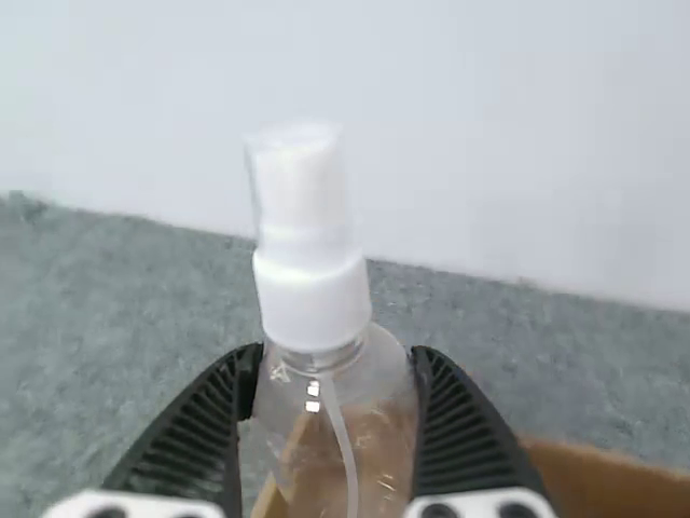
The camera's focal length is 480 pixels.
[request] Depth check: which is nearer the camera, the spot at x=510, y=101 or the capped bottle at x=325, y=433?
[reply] The capped bottle at x=325, y=433 sits closer.
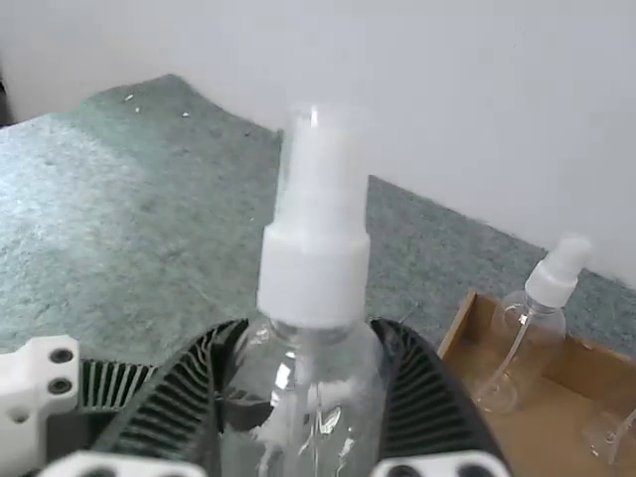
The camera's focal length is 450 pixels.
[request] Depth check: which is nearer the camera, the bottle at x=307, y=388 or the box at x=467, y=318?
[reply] The bottle sits closer.
